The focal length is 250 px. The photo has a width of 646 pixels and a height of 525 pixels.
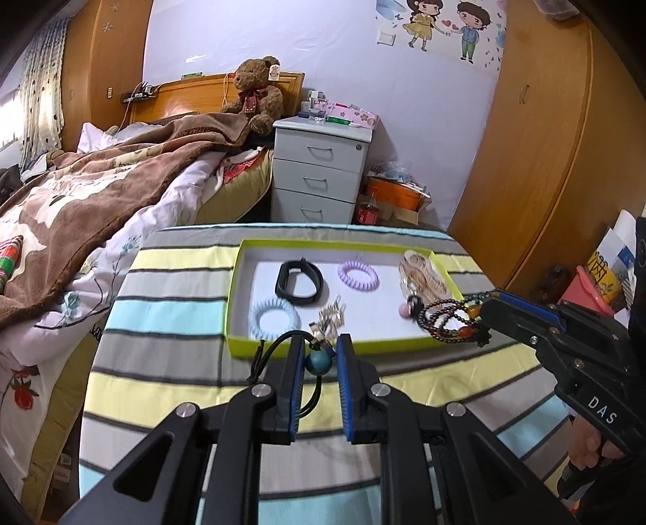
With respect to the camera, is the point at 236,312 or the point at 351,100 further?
the point at 351,100

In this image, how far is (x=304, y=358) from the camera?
0.357 ft

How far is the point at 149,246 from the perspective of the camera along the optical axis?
1.041 ft

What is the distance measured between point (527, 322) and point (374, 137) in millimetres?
1405

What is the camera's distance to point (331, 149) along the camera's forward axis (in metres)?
0.901

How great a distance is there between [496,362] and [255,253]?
1.156 feet

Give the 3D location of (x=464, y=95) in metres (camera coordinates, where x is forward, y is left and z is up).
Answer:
(0.930, -0.813, 1.028)

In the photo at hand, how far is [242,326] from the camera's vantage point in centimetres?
24.2

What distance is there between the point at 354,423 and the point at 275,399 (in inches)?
1.10

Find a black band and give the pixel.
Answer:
(300, 280)

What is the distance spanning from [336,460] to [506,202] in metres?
1.032

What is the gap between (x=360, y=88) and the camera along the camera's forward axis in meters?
1.062

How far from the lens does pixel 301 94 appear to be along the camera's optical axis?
3.644ft

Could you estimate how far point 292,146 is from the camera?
919 mm

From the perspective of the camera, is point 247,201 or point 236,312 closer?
point 236,312

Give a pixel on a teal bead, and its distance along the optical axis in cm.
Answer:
[316,360], 11.4 cm

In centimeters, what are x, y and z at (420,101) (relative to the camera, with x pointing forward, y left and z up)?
(103.1, -55.5, 97.5)

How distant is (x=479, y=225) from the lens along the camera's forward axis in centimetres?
99.2

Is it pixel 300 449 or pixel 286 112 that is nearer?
pixel 300 449
